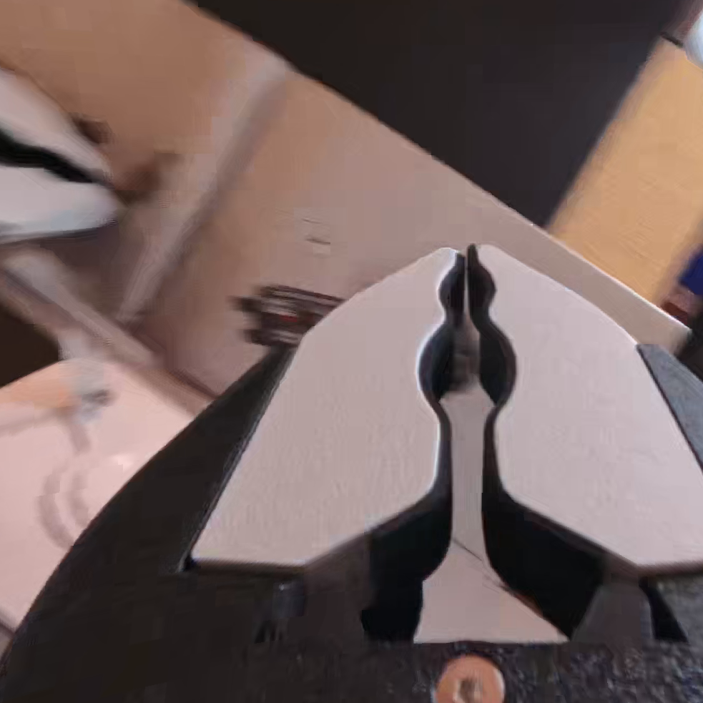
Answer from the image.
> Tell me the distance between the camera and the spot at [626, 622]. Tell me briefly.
Looks like 0.056 m.
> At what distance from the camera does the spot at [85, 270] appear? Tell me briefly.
It's 0.264 m away.
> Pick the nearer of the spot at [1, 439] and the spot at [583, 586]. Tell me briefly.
The spot at [583, 586] is nearer the lens.
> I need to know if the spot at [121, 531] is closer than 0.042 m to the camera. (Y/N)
N
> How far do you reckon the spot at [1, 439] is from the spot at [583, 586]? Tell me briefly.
roughly 0.400 m
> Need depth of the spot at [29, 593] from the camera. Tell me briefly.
0.338 m, roughly.
